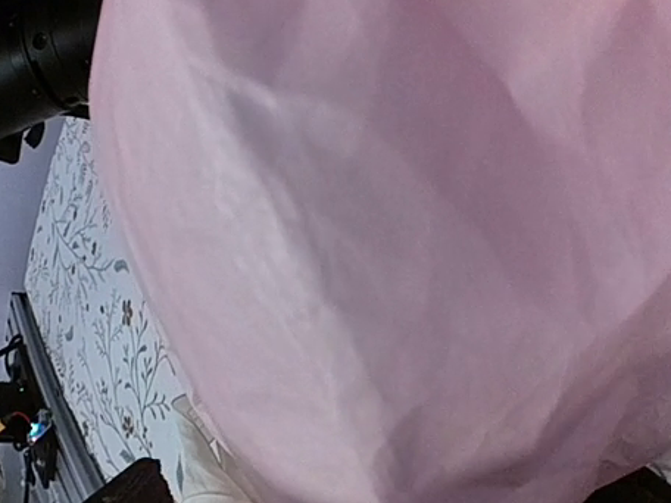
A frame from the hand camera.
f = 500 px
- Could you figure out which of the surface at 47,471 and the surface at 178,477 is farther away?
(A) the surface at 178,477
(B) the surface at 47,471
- (B)
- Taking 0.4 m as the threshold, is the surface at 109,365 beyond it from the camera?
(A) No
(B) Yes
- (A)
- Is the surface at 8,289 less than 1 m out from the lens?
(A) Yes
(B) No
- (A)
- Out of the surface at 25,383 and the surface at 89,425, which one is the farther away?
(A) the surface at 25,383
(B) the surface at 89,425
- (A)
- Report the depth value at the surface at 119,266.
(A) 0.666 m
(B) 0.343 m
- (B)
